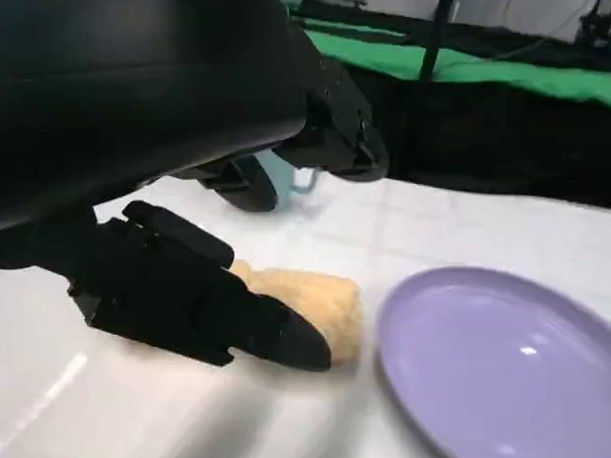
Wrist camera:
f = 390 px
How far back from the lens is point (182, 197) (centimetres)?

47.7 cm

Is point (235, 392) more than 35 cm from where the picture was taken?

no

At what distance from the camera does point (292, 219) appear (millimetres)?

456 mm

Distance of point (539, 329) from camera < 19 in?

yes

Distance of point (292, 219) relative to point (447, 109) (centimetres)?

49.4 cm

